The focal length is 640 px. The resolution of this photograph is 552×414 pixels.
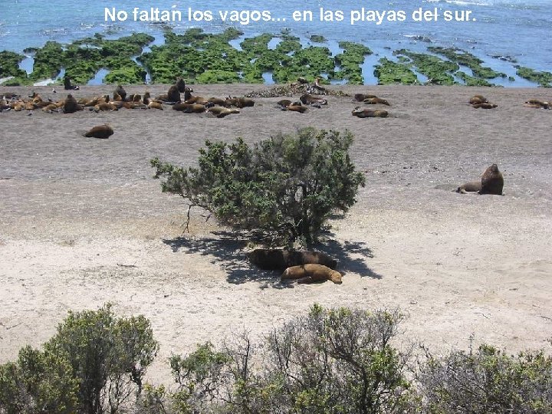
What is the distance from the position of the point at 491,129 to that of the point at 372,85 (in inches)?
433

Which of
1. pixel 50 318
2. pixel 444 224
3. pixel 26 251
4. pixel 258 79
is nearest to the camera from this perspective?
pixel 50 318

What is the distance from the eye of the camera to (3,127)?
23219mm

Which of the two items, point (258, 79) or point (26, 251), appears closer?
point (26, 251)

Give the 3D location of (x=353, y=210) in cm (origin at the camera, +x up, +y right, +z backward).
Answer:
(-9, 195, -1605)

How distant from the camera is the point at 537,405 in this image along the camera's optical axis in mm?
5406

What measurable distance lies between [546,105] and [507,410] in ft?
88.8

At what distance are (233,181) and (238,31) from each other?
43.6 metres

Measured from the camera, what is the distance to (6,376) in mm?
5871

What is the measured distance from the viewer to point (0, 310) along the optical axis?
9.88 meters

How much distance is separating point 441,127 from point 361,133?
3.69 meters

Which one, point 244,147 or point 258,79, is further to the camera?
point 258,79

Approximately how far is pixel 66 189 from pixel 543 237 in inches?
474

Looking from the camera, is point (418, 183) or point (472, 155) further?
point (472, 155)

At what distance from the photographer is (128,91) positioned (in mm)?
31047

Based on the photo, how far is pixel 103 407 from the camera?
724 centimetres

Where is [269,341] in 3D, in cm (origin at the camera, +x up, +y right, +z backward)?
(-151, -7, -714)

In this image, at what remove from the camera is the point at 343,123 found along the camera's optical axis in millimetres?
25203

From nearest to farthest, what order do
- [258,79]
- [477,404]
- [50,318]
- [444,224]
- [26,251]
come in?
[477,404]
[50,318]
[26,251]
[444,224]
[258,79]

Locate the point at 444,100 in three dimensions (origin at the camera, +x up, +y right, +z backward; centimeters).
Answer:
(514, 809, -3053)

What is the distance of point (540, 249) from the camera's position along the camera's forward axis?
13500mm

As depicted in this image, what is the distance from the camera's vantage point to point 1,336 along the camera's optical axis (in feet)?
29.6

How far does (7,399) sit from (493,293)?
836 centimetres
